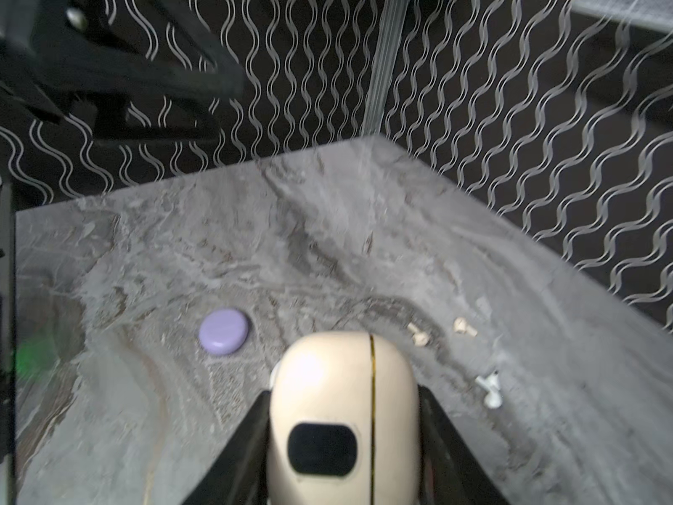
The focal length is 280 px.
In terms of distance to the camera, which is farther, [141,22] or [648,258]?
[648,258]

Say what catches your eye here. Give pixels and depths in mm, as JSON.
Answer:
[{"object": "cream charging case", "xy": [342, 407], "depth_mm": 75}]

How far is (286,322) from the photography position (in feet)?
1.12

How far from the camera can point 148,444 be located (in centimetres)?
24.8

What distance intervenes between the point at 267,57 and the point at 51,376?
545mm

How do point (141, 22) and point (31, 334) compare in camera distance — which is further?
point (141, 22)

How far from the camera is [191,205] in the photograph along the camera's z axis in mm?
456

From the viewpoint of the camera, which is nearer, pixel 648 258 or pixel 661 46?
pixel 661 46

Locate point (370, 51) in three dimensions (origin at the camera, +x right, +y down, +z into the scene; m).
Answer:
(0.083, -0.452, 0.664)

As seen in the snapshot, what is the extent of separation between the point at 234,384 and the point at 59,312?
0.21 metres

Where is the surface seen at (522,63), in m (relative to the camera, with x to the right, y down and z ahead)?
(0.332, -0.316, 0.487)

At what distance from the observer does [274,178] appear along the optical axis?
53.8 centimetres

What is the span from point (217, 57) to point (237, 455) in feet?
0.50

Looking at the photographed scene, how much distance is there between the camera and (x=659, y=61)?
369 mm

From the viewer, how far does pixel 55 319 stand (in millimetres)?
308

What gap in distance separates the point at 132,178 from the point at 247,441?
1.957 ft

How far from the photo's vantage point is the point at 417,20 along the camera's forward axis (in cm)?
60.9

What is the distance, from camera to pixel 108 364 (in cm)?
28.5
